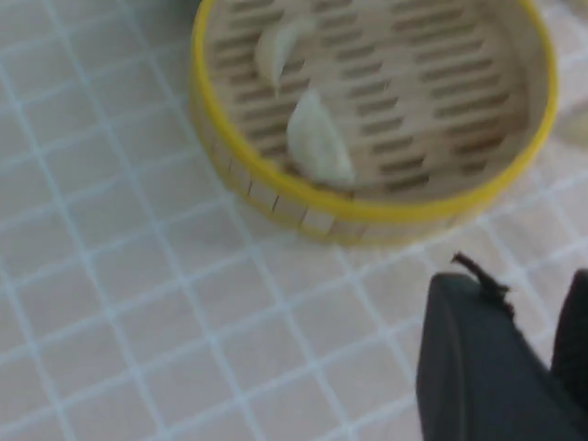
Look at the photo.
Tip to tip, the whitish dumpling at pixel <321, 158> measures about 55 mm.
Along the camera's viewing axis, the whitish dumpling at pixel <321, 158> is 494 mm out.
